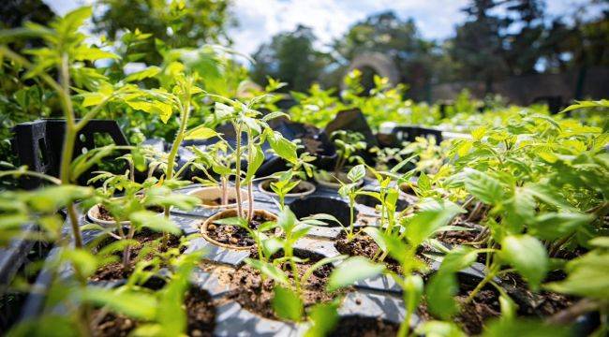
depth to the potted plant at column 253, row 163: 311 mm
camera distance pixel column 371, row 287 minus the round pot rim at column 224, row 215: -98 mm
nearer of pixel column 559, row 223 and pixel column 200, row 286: pixel column 559, row 223
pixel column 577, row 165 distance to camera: 226 mm
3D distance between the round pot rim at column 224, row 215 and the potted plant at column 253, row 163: 80 mm
